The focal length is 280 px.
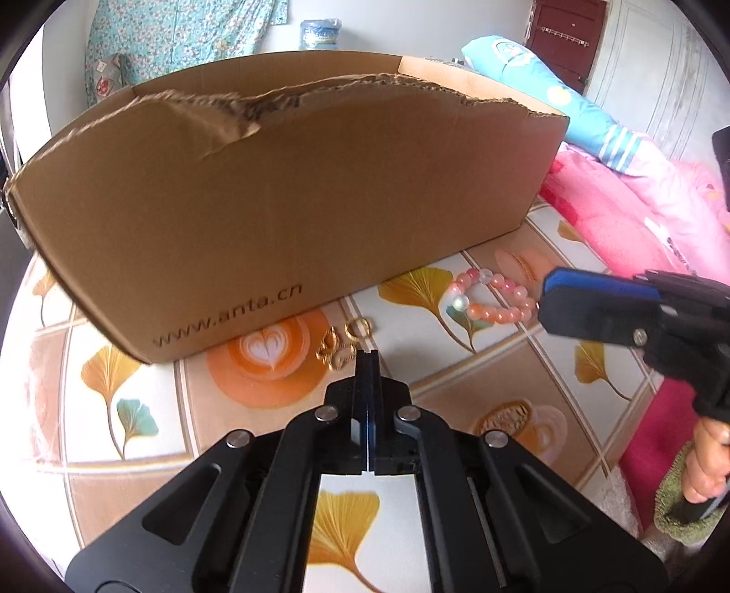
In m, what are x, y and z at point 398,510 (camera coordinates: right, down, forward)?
(0.013, 0.091, 0.089)

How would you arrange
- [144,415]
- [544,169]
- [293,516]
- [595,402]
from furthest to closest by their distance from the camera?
[544,169]
[595,402]
[144,415]
[293,516]

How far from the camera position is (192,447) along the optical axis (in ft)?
0.300

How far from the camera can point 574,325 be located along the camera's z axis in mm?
76

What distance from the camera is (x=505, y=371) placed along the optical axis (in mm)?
137

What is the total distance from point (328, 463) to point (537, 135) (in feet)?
0.637

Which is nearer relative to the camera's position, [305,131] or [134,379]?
[305,131]

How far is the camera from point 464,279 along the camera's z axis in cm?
16.7

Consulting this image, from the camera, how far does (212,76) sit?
171mm

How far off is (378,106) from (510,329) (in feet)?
0.468

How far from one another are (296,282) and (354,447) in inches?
2.97

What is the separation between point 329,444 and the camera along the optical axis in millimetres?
73

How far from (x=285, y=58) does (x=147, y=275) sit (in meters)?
0.252

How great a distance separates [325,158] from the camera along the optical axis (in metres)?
0.082

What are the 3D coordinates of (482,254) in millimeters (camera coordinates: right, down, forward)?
(86, -27, 196)

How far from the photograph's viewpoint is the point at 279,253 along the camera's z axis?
0.104 m

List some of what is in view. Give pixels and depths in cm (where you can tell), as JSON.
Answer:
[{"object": "gold ring", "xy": [357, 328]}, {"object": "torn-edged box", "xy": [297, 205], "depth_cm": 9.1}, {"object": "bead bracelet", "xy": [491, 300]}, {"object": "gold charm", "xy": [335, 351], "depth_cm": 13.4}, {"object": "patterned cloth", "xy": [136, 392], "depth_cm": 9.9}]

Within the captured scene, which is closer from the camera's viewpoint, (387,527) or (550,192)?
(387,527)
